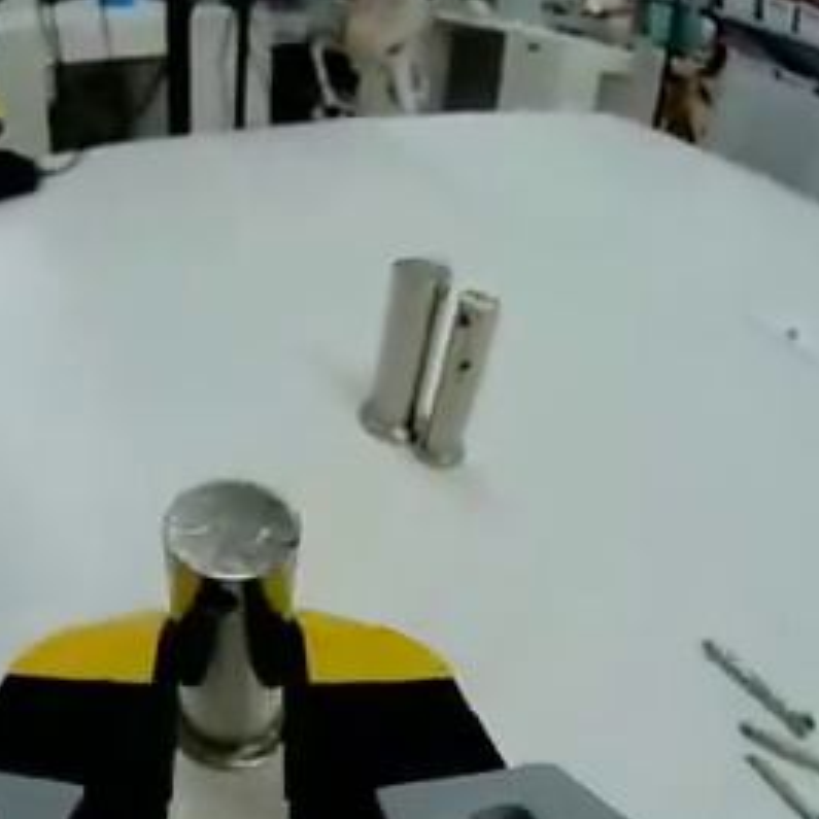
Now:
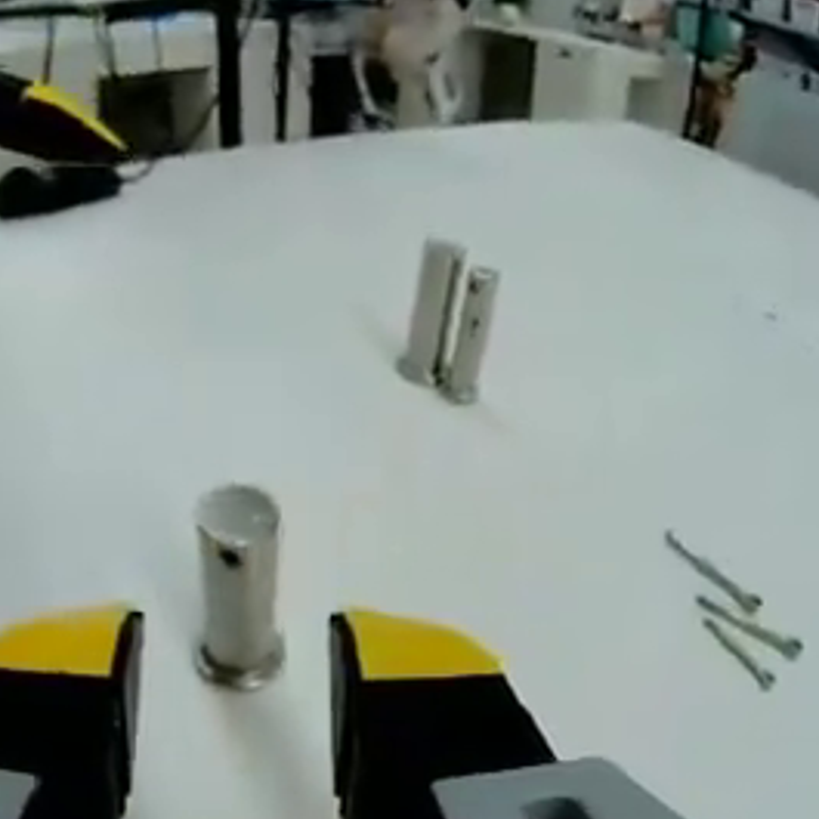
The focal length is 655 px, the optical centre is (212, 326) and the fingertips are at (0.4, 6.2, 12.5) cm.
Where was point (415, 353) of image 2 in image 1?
[383, 401]
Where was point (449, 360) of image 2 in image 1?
[427, 410]
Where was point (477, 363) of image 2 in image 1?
[464, 415]
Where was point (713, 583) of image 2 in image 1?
[759, 704]
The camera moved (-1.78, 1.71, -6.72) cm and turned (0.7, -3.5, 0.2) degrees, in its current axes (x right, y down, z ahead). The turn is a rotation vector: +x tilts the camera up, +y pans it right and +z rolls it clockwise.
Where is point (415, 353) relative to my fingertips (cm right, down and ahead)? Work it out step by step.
Same point in image 1: (383, 401)
Lens distortion: small
Without the rotation = (383, 401) rotated by (-0.7, 3.5, -0.2) degrees = (427, 410)
Shift in y = 410 − 353 = 57 px
Pixels from centre = 410 − 326 = 84 px
Depth = (focal length × move down − pixels from centre × move ahead) ÷ shift = (655 × 1.71 − 84 × (-6.72)) ÷ 57 = (1120.05 − (-564.48)) ÷ 57 = 1684.53 ÷ 57 = 29.6 cm
Right of the camera ≈ 9.5 cm
Down from the camera ≈ 1.3 cm
From the fingertips = (right, down, depth) − fingertips = (9.5, 1.3, 29.6) − (0.4, 6.2, 12.5) = (9.1, -4.9, 17.1) cm
Between the fingers? no
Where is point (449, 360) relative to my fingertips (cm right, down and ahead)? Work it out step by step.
Same point in image 1: (427, 410)
Lens distortion: small
Without the rotation = (427, 410) rotated by (-0.7, 3.5, -0.2) degrees = (473, 419)
Shift in y = 419 − 360 = 59 px
Pixels from centre = 419 − 326 = 93 px
Depth = (focal length × move down − pixels from centre × move ahead) ÷ shift = (655 × 1.71 − 93 × (-6.72)) ÷ 59 = (1120.05 − (-624.96)) ÷ 59 = 1745.01 ÷ 59 = 29.6 cm
Right of the camera ≈ 11.2 cm
Down from the camera ≈ 1.6 cm
From the fingertips = (right, down, depth) − fingertips = (11.2, 1.6, 29.6) − (0.4, 6.2, 12.5) = (10.8, -4.6, 17.1) cm
Between the fingers? no
